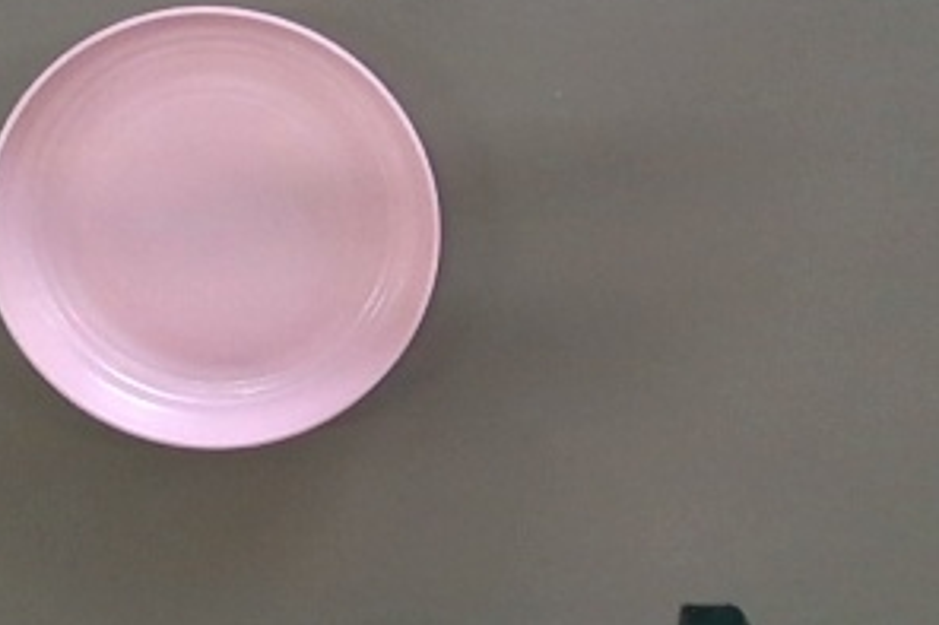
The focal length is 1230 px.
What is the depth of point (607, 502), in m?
0.594
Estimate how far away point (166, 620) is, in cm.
59.6
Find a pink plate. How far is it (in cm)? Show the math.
Location: (207, 220)
Opposite edges: (51, 69), (370, 387)
Size in pixels = sqrt((370 - 51)^2 + (387 - 69)^2) = 450 px
Real size ≈ 19.7 cm
Distance = focal length * real size / size in pixels = 1230 * 19.7 / 450 = 53.8 cm
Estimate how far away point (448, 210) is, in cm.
56.1
